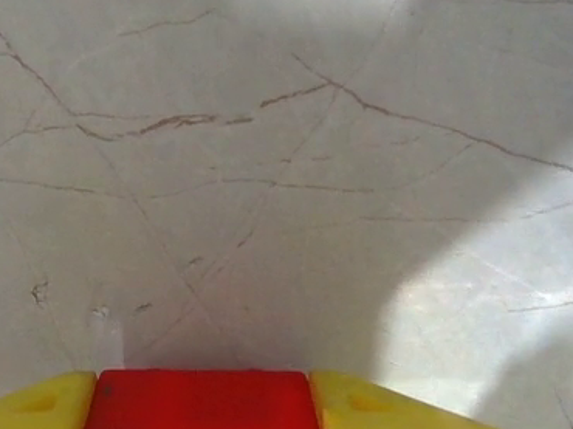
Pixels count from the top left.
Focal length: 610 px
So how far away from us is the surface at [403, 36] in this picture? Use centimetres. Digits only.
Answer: 8.5
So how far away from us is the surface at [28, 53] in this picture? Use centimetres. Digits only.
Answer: 8.0
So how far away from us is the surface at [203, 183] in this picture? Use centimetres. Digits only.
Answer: 9.0
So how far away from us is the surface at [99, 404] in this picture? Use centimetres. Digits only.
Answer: 8.2
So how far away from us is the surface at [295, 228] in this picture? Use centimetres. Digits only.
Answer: 9.4
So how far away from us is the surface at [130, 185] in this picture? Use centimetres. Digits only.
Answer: 8.8
